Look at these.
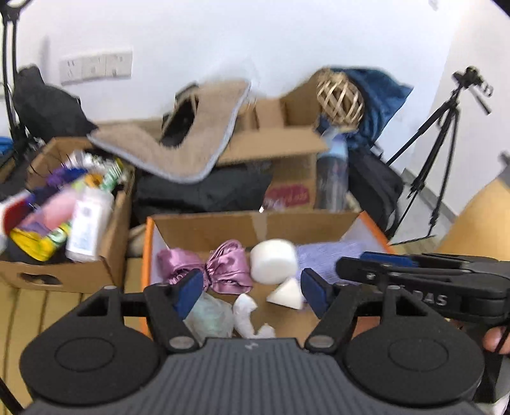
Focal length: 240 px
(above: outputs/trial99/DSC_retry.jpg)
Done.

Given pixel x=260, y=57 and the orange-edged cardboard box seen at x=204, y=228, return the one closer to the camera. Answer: The orange-edged cardboard box seen at x=204, y=228 sits closer.
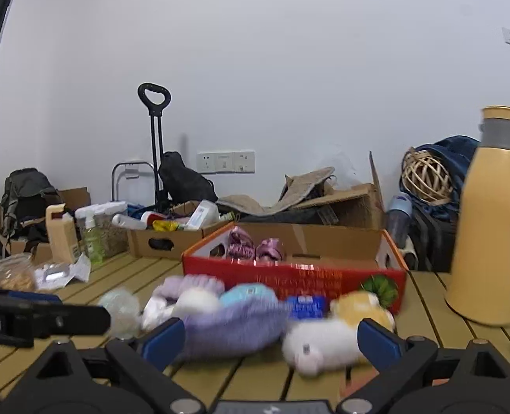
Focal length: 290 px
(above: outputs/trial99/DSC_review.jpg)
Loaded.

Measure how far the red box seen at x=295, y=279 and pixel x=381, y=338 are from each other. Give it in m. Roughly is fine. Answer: Approximately 0.27 metres.
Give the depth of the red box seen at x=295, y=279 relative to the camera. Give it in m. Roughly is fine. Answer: Somewhere near 0.38 metres.
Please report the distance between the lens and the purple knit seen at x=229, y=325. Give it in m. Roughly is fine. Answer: The camera is 0.25 metres from the purple knit seen at x=229, y=325.
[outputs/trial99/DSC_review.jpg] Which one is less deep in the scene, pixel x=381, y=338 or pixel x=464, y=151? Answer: The nearer one is pixel x=381, y=338.
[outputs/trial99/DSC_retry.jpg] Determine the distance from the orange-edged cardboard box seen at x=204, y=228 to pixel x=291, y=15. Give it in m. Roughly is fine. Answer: Looks like 0.73 metres.
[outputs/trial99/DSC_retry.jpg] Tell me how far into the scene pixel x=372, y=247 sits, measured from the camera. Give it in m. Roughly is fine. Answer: About 0.34 metres.
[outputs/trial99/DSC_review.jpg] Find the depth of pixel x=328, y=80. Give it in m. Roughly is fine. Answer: I'd say 1.05 metres.
